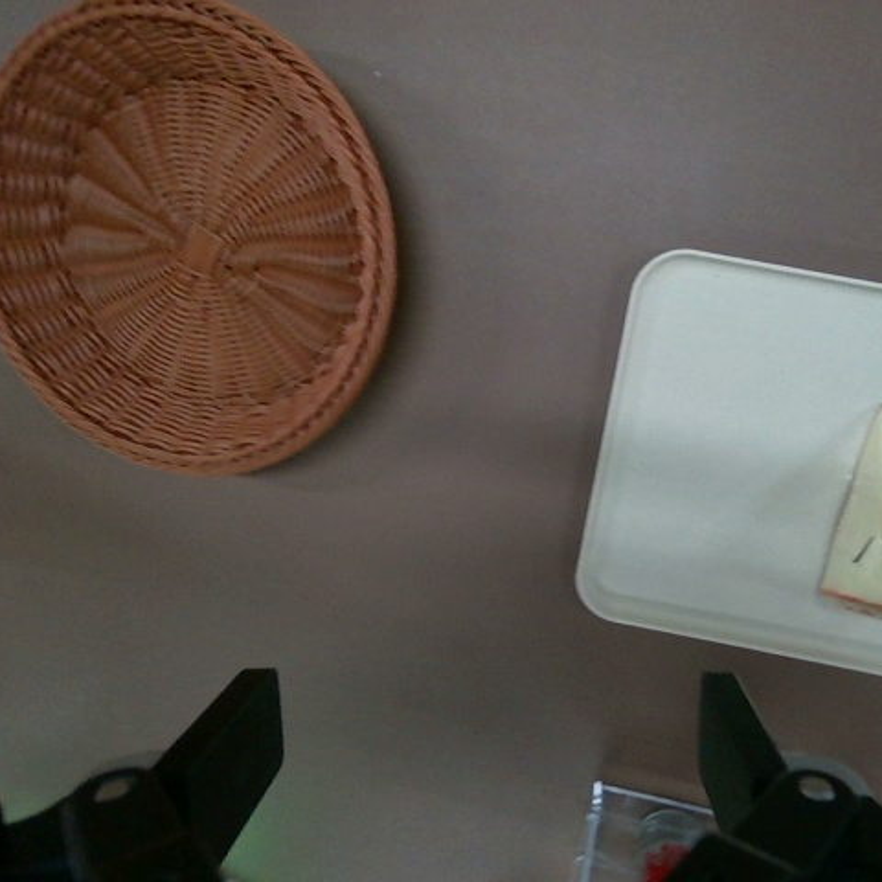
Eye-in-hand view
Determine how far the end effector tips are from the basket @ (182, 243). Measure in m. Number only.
0.443

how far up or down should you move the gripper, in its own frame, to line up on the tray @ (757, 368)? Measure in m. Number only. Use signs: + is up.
0.054

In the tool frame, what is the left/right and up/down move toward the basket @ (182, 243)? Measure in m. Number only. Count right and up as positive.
(-0.236, 0.138)

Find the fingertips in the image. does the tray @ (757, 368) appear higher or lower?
higher

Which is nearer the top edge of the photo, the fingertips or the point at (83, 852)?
the fingertips

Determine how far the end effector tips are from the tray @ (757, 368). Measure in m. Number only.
0.363

